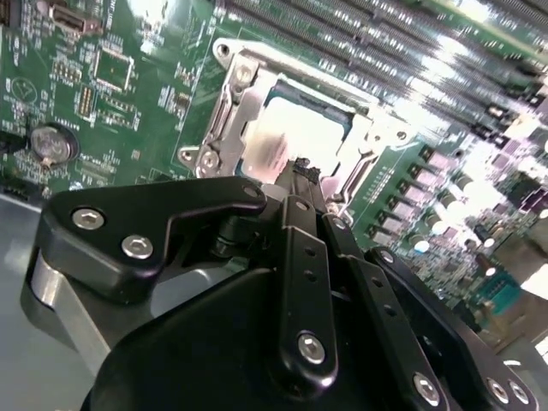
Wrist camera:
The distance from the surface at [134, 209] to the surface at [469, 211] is seventeen centimetres.
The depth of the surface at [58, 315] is seven centimetres.
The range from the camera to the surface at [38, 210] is nineteen centimetres.
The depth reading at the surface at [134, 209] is eight centimetres.
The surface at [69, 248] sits seven centimetres from the camera.
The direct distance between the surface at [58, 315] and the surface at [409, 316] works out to nine centimetres.
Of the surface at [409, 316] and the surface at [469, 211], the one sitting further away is the surface at [469, 211].
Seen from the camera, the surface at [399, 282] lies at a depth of ten centimetres.
